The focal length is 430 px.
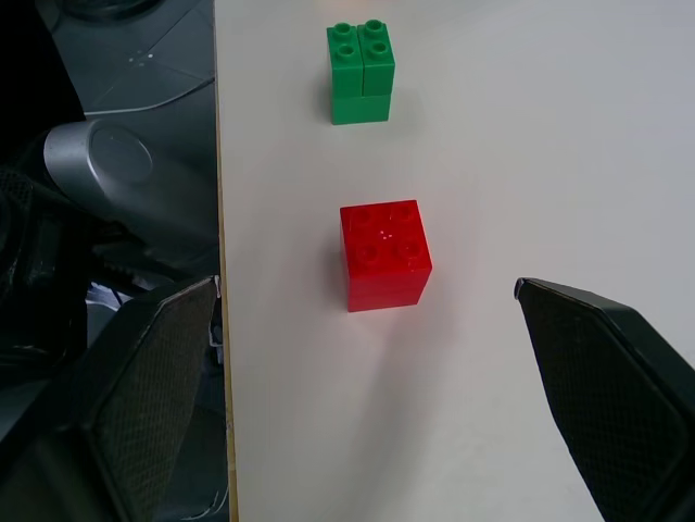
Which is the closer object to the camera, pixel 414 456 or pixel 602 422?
pixel 602 422

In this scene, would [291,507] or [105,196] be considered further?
[105,196]

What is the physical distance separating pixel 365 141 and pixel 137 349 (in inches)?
7.40

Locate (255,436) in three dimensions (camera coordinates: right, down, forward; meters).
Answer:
(-0.033, 0.067, 0.162)

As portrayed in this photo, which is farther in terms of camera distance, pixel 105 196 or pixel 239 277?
pixel 105 196

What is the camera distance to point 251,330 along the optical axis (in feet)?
0.594

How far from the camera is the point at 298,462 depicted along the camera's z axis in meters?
0.159

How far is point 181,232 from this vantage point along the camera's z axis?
0.408 m

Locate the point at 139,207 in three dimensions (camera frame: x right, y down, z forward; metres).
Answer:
(-0.174, -0.046, 0.368)

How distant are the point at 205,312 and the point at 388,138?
0.547 feet

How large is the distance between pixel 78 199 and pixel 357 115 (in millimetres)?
253

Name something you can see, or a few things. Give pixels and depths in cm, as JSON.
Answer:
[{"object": "red cube", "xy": [384, 253], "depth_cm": 15.7}, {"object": "green cube", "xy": [361, 72], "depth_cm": 20.4}]

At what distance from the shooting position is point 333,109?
8.84 inches

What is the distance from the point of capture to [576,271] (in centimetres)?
19.4

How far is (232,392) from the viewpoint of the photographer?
0.557 ft

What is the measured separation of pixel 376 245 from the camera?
0.158 m

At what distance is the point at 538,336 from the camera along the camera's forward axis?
0.305ft

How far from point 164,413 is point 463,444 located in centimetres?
12.7
